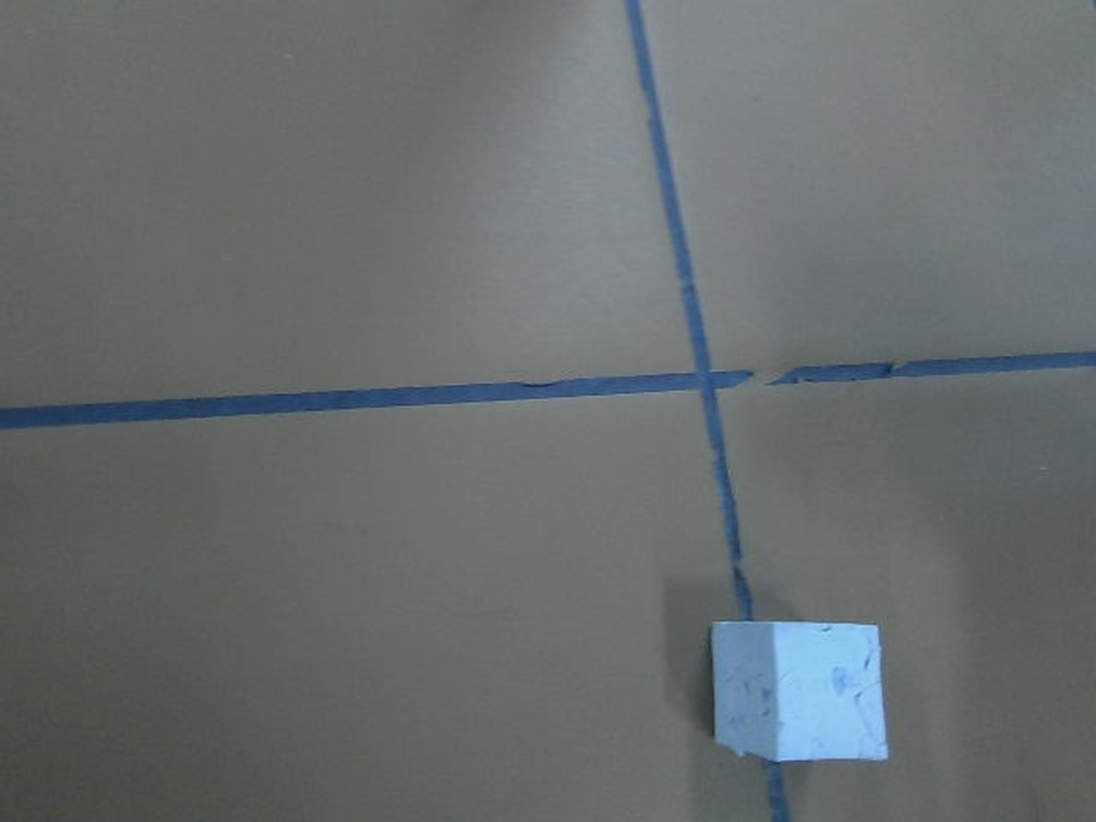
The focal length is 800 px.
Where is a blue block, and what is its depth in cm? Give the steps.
Pixel: (797, 684)
Edge pixels: (715, 692), (881, 689)
Span in pixels = √((881 − 715)² + (692 − 689)²) = 166 px
Physical span ≈ 7.9 cm
Distance = focal length × physical span ÷ span in pixels = 800 × 7.9 ÷ 166 = 38.1 cm
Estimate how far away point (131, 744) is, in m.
0.350
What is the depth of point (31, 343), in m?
0.379
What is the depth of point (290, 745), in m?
0.365
